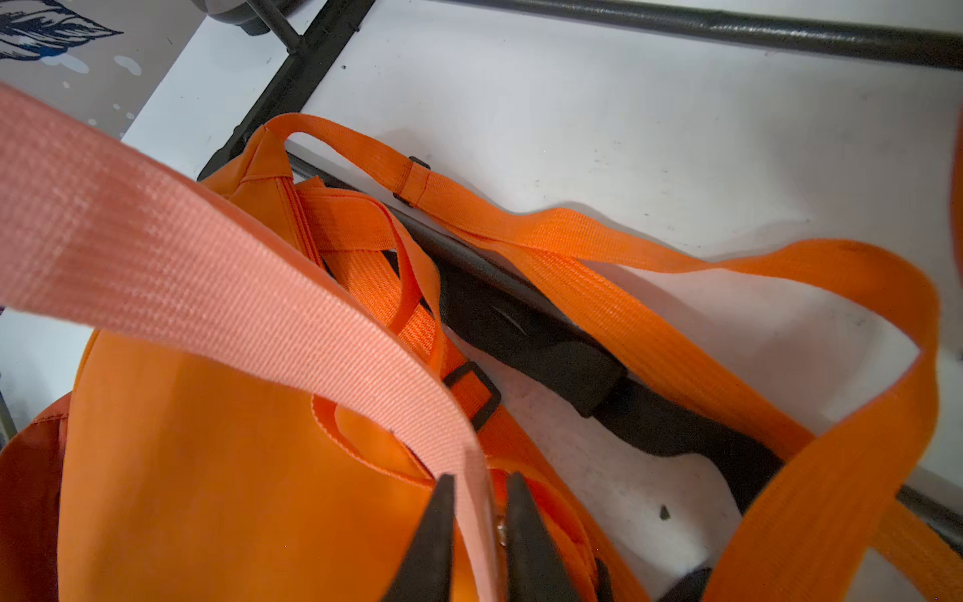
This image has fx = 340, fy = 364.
**Question:** Sideways and up-down adjustment to point the claw at the pink strap at <209, 280>? Measure in cm. Don't guess: give "absent" if it isn't shown.
**Answer:** Left 7.2 centimeters; up 5.1 centimeters

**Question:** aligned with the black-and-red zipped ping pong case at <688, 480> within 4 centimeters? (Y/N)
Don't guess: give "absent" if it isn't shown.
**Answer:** absent

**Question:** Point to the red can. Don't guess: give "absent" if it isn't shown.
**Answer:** absent

